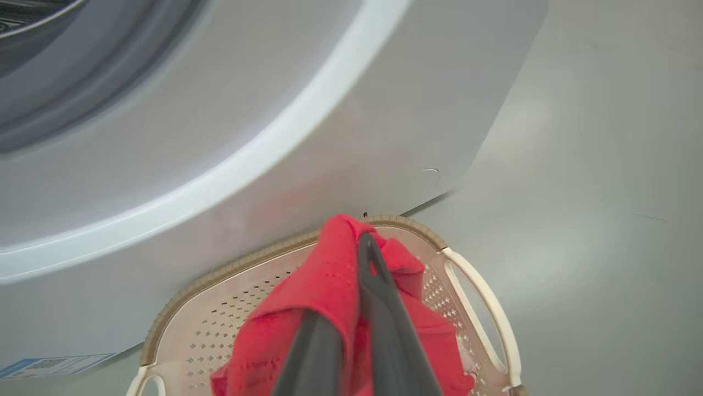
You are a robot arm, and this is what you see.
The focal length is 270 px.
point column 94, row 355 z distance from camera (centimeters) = 26.8
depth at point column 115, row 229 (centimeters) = 20.3
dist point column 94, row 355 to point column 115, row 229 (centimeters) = 17.7
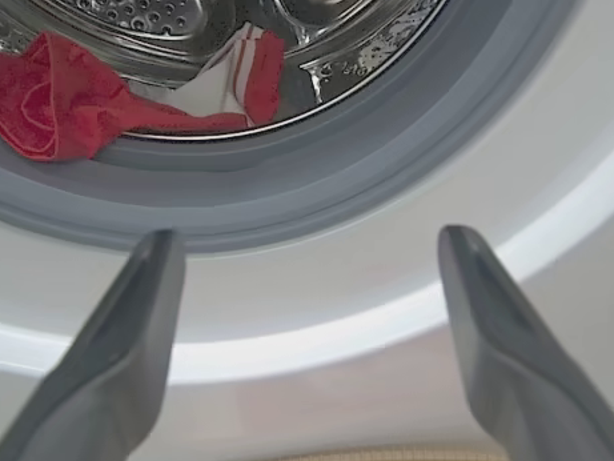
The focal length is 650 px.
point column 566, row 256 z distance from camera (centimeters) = 33.7
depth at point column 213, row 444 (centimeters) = 41.1
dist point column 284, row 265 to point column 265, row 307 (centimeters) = 2.9
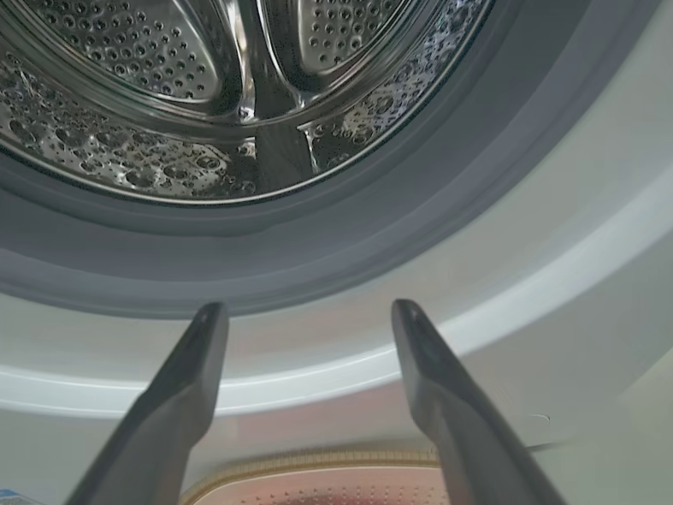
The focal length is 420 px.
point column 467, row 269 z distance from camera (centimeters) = 23.0
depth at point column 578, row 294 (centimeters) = 24.9
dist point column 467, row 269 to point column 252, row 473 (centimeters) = 24.0
